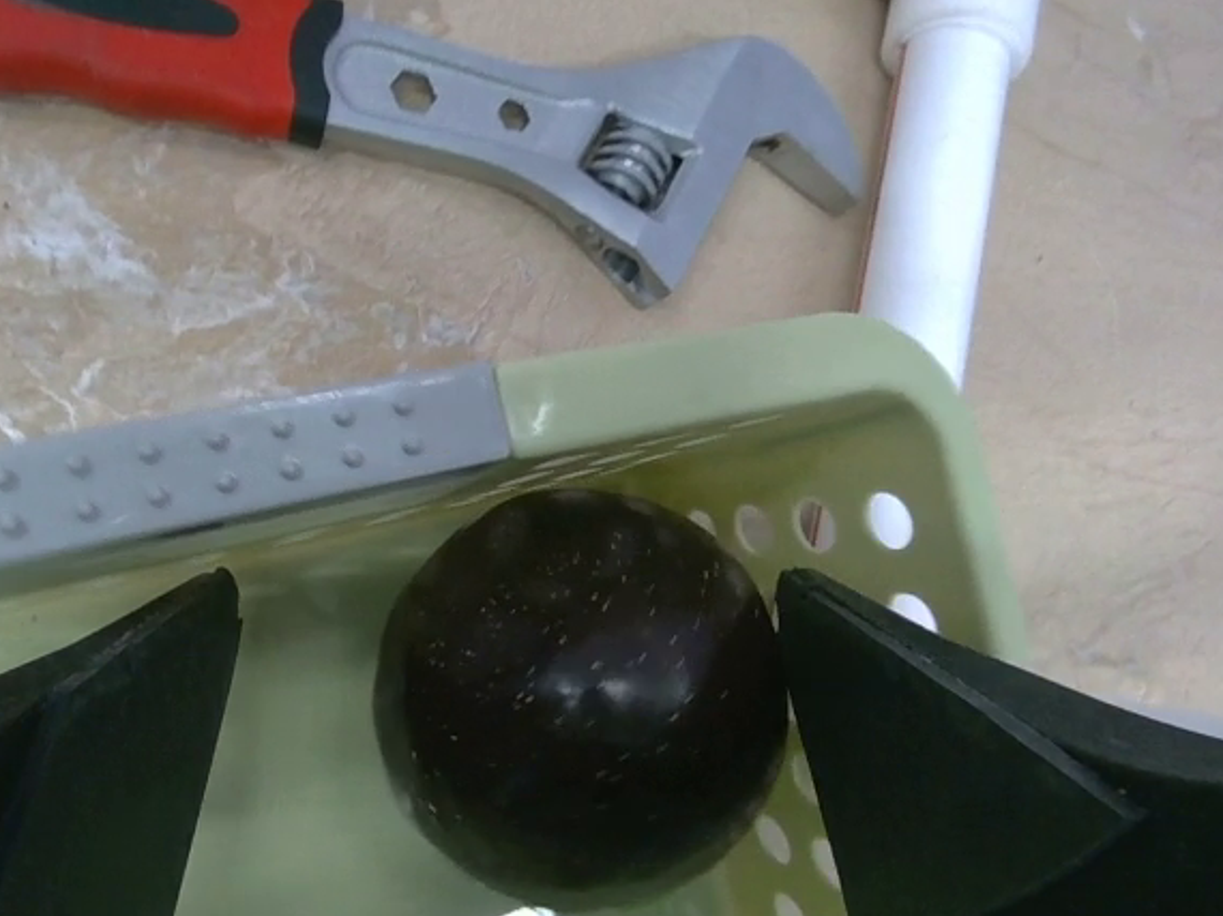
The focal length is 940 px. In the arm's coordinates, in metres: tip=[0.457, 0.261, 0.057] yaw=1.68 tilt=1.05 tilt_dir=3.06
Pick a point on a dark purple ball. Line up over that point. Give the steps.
Dark purple ball: at (580, 689)
Spot straight below the gripper: (507, 597)
Error right in the image ≈ 0.002 m
Error up in the image ≈ -0.012 m
Image right, in the arm's axes = (cos(yaw), sin(yaw)) = (cos(1.68), sin(1.68)) = (-0.109, 0.994)
Image up, in the arm's axes = (-sin(yaw), cos(yaw)) = (-0.994, -0.109)
Move = error right * image right + error up * image up = 0.002 * (-0.109, 0.994) + (-0.012) * (-0.994, -0.109) = (0.012, 0.003) m
New position = tip + move = (0.457, 0.261) + (0.012, 0.003) = (0.469, 0.264) m
Length of the move = sqrt(0.012^2 + 0.003^2) = 0.012 m
Already lined up (within 0.02 m)? 0.012 < 0.02, so yes
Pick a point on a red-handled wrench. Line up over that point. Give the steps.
Red-handled wrench: at (237, 56)
Spot straight below the gripper: (507, 597)
Error right in the image ≈ -0.047 m
Error up in the image ≈ 0.095 m
Image right, in the arm's axes = (cos(yaw), sin(yaw)) = (cos(1.68), sin(1.68)) = (-0.109, 0.994)
Image up, in the arm's axes = (-sin(yaw), cos(yaw)) = (-0.994, -0.109)
Move = error right * image right + error up * image up = -0.047 * (-0.109, 0.994) + 0.095 * (-0.994, -0.109) = (-0.089, -0.057) m
New position = tip + move = (0.457, 0.261) + (-0.089, -0.057) = (0.368, 0.204) m
Length of the move = sqrt((-0.089)^2 + (-0.057)^2) = 0.106 m
Already lined up (within 0.02 m)? 0.106 >= 0.02, so no
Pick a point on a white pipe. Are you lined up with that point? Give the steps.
White pipe: at (936, 140)
Spot straight below the gripper: (507, 597)
Error right in the image ≈ 0.104 m
Error up in the image ≈ 0.103 m
Image right, in the arm's axes = (cos(yaw), sin(yaw)) = (cos(1.68), sin(1.68)) = (-0.109, 0.994)
Image up, in the arm's axes = (-sin(yaw), cos(yaw)) = (-0.994, -0.109)
Move = error right * image right + error up * image up = 0.104 * (-0.109, 0.994) + 0.103 * (-0.994, -0.109) = (-0.114, 0.092) m
New position = tip + move = (0.457, 0.261) + (-0.114, 0.092) = (0.343, 0.353) m
Length of the move = sqrt((-0.114)^2 + 0.092^2) = 0.146 m
Lined up (within 0.02 m)? 0.146 >= 0.02, so no
